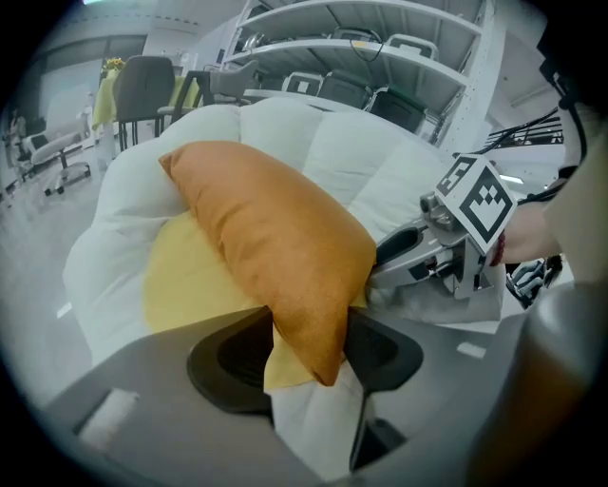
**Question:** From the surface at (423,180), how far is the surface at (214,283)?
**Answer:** 451 mm

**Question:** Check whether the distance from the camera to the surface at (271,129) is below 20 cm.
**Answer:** No

